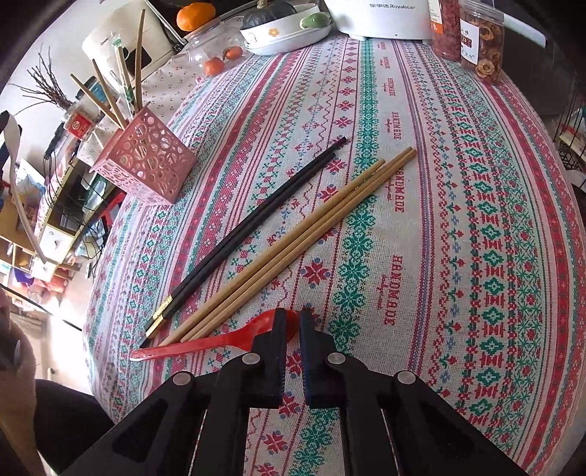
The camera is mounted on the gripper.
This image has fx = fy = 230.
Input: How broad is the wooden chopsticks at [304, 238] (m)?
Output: 0.017
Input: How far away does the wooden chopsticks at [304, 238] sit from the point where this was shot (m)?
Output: 0.146
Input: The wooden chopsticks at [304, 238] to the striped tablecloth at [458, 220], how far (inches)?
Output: 4.1
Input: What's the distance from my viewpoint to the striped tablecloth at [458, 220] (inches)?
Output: 4.6
